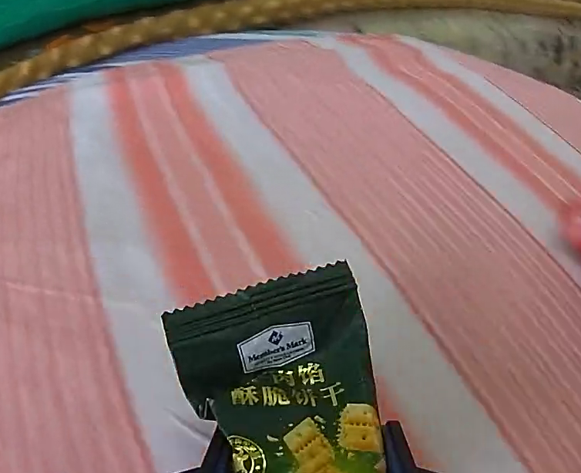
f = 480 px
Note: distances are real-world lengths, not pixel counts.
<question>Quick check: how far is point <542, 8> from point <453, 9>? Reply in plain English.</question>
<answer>Approximately 20.8 centimeters.</answer>
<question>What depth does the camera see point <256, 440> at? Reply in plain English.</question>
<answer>About 10.1 centimeters from the camera.</answer>
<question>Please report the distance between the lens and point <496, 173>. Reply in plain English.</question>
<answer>It's 24.8 centimeters away.</answer>
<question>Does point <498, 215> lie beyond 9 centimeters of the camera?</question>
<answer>yes</answer>
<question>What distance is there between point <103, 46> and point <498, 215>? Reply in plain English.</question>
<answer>My estimate is 32.5 centimeters.</answer>
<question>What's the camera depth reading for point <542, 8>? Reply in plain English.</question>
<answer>About 62.3 centimeters from the camera.</answer>
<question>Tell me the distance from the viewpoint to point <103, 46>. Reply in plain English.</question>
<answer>Roughly 35.2 centimeters from the viewpoint.</answer>
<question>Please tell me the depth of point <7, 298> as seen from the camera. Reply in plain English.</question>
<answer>That's 17.5 centimeters.</answer>
